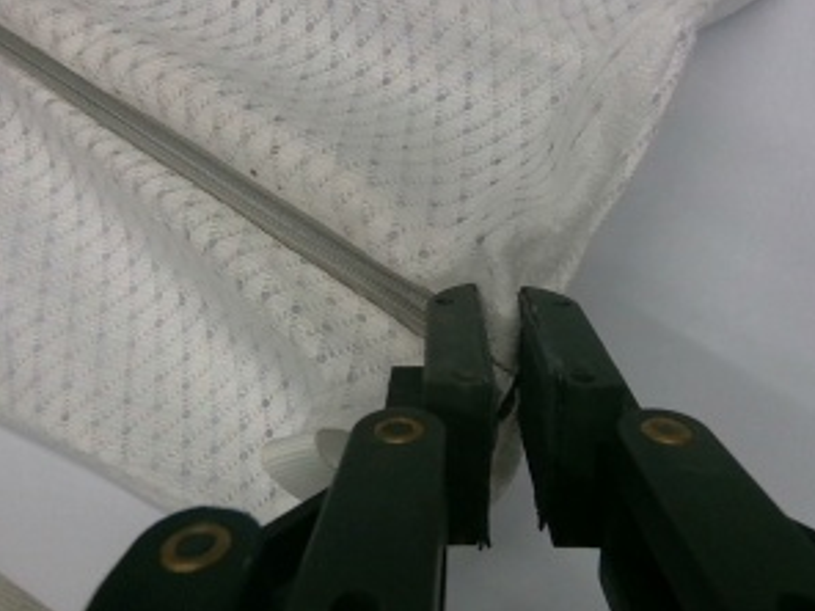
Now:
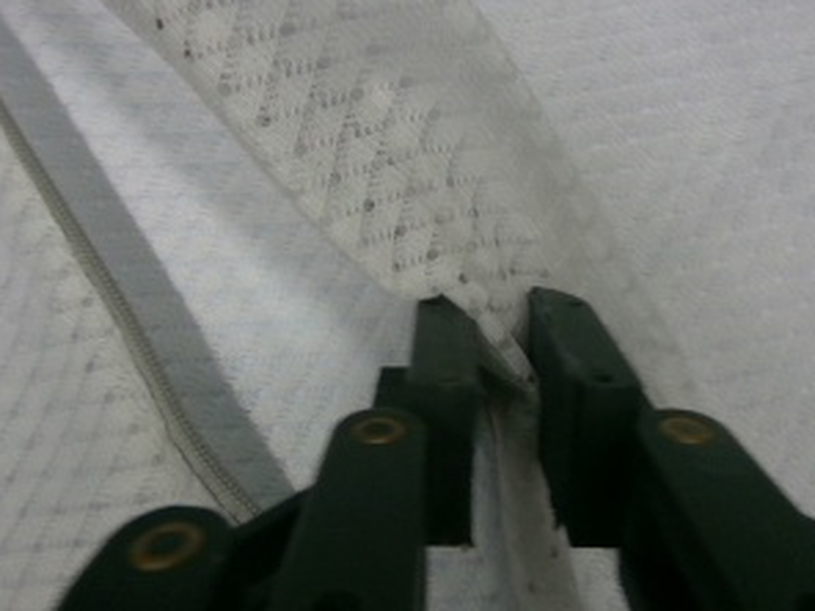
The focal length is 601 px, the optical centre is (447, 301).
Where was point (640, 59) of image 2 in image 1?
out of view
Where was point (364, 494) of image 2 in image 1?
on the gripper
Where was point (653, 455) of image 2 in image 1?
on the gripper
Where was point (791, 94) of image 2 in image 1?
out of view
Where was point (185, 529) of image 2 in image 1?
on the gripper
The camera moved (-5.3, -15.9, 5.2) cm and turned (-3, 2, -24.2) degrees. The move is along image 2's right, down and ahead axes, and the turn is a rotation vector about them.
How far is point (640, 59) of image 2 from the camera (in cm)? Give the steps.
In image 1: out of view, so can't triangulate
Depth ≈ 11.7 cm
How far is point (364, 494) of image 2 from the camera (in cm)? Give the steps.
In image 1: it moves with the camera, so can't triangulate
Depth ≈ 6.0 cm
